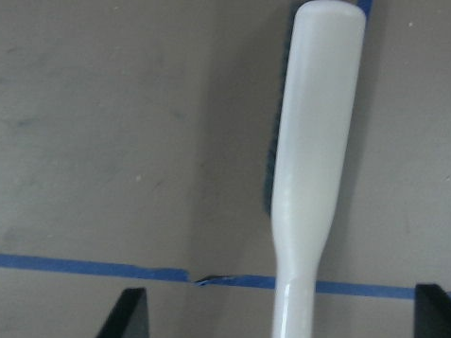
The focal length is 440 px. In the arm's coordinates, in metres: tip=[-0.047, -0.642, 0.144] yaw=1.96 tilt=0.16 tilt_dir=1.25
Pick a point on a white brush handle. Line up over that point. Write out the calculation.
White brush handle: pixel (329, 26)
Spot straight below the gripper: (238, 181)
Gap right in the image: about 0.049 m
Gap up in the image: about 0.100 m
Image right, in the arm's axes = (cos(yaw), sin(yaw)) = (cos(1.96), sin(1.96)) = (-0.379, 0.925)
Image up, in the arm's axes = (-sin(yaw), cos(yaw)) = (-0.925, -0.379)
Move = gap right * image right + gap up * image up = 0.049 * (-0.379, 0.925) + 0.100 * (-0.925, -0.379) = (-0.111, 0.007) m
Goal = tip + move = (-0.047, -0.642) + (-0.111, 0.007) = (-0.158, -0.635) m
Length of the move = sqrt((-0.111)^2 + 0.007^2) = 0.111 m
Lined up before the move (within 0.02 m)? 0.111 >= 0.02, so no
